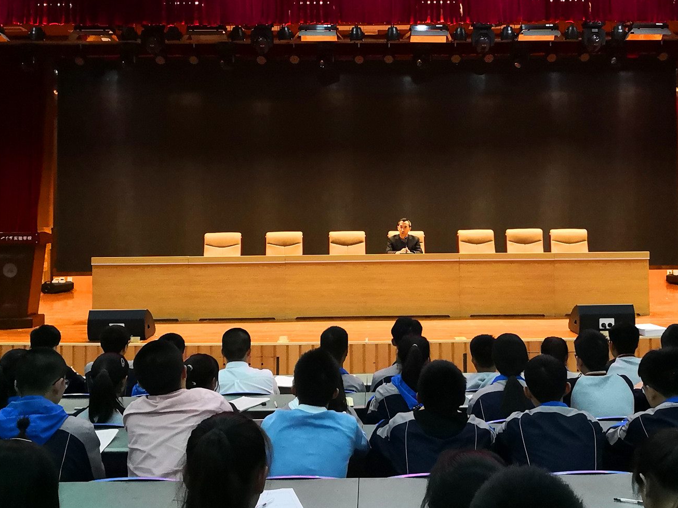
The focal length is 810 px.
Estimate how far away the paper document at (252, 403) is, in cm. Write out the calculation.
Opposite edges: (235, 407), (268, 396)
Physical span ≈ 19.0 cm
Span in pixels = √((268 − 235)² + (407 − 396)²) = 35 px
Distance from the camera = focal length × physical span ÷ span in pixels = 810 × 19.0 ÷ 35 = 439.7 cm
